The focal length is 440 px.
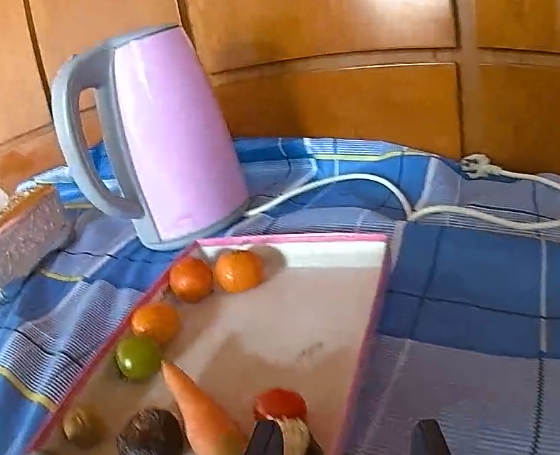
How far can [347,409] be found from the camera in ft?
0.68

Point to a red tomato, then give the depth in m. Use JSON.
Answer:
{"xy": [279, 403], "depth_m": 0.223}

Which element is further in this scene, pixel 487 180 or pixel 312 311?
pixel 487 180

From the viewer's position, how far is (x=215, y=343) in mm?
318

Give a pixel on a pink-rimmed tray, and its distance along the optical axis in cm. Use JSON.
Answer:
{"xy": [356, 373], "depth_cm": 22.3}

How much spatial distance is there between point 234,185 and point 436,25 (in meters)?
0.31

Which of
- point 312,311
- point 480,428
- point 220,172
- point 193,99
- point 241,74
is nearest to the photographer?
point 480,428

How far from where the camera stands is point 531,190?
0.43m

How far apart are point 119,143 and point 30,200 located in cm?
23.7

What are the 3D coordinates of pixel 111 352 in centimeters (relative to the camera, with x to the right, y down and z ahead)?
(-13.0, 8.8, 30.4)

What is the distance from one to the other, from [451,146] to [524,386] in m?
0.37

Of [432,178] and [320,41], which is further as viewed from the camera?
[320,41]

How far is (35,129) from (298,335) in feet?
2.83

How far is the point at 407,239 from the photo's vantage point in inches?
15.04

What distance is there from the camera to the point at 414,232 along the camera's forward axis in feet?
1.26

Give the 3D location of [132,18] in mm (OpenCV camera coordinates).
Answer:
(-251, -353, 642)

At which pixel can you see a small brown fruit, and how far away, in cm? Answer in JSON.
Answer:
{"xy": [82, 426], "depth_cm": 24.2}

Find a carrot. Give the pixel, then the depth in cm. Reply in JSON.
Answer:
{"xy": [203, 412], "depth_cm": 22.7}

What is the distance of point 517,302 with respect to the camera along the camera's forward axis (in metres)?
0.30

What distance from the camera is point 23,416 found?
0.29m

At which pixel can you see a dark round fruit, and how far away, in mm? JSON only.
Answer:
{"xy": [151, 439], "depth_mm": 219}

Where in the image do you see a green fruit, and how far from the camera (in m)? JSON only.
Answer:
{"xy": [137, 357], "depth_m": 0.290}

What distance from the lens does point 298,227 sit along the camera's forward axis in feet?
1.44
